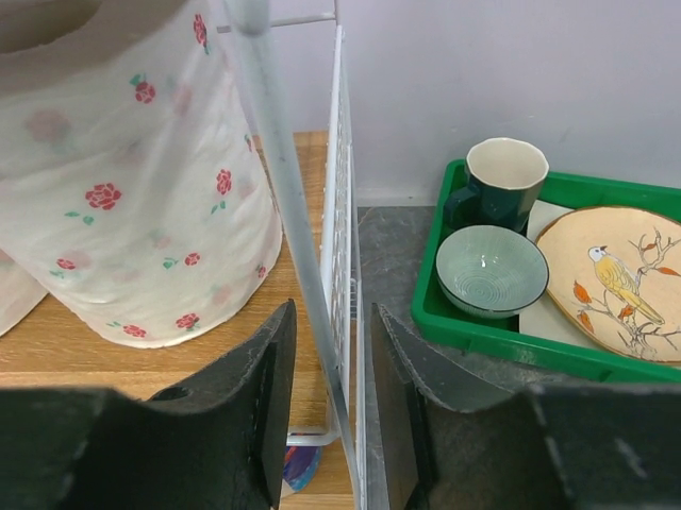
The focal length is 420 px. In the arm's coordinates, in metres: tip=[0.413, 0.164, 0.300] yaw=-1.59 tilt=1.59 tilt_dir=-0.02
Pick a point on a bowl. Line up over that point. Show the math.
Bowl: at (493, 271)
Spot straight below the gripper: (367, 490)
Offset right in the image ~ 0.142 m
Offset up in the image ~ 0.191 m
Image right, in the arm's axes = (cos(yaw), sin(yaw)) = (cos(-1.59), sin(-1.59)) = (-0.019, -1.000)
Image up, in the arm's axes = (-sin(yaw), cos(yaw)) = (1.000, -0.019)
Move = offset right * image right + offset up * image up = 0.142 * (-0.019, -1.000) + 0.191 * (1.000, -0.019) = (0.188, -0.146) m
New position = tip + move = (0.413, 0.164) + (0.188, -0.146) = (0.601, 0.018) m
Distance to move = sqrt(0.188**2 + (-0.146)**2) = 0.238 m
Lined up already (within 0.02 m)? 0.238 >= 0.02, so no
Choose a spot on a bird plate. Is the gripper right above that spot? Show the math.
Bird plate: at (613, 257)
Spot straight below the gripper: (367, 490)
Offset right in the image ~ 0.288 m
Offset up in the image ~ 0.220 m
Image right, in the arm's axes = (cos(yaw), sin(yaw)) = (cos(-1.59), sin(-1.59)) = (-0.019, -1.000)
Image up, in the arm's axes = (-sin(yaw), cos(yaw)) = (1.000, -0.019)
Move = offset right * image right + offset up * image up = 0.288 * (-0.019, -1.000) + 0.220 * (1.000, -0.019) = (0.215, -0.292) m
New position = tip + move = (0.413, 0.164) + (0.215, -0.292) = (0.628, -0.128) m
Distance to move = sqrt(0.215**2 + (-0.292)**2) = 0.363 m
Lined up (within 0.02 m)? 0.363 >= 0.02, so no
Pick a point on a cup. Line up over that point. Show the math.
Cup: at (507, 169)
Spot straight below the gripper: (367, 490)
Offset right in the image ~ 0.171 m
Offset up in the image ~ 0.284 m
Image right, in the arm's axes = (cos(yaw), sin(yaw)) = (cos(-1.59), sin(-1.59)) = (-0.019, -1.000)
Image up, in the arm's axes = (-sin(yaw), cos(yaw)) = (1.000, -0.019)
Move = offset right * image right + offset up * image up = 0.171 * (-0.019, -1.000) + 0.284 * (1.000, -0.019) = (0.281, -0.176) m
New position = tip + move = (0.413, 0.164) + (0.281, -0.176) = (0.694, -0.012) m
Distance to move = sqrt(0.281**2 + (-0.176)**2) = 0.332 m
Lined up already (within 0.02 m)? 0.332 >= 0.02, so no
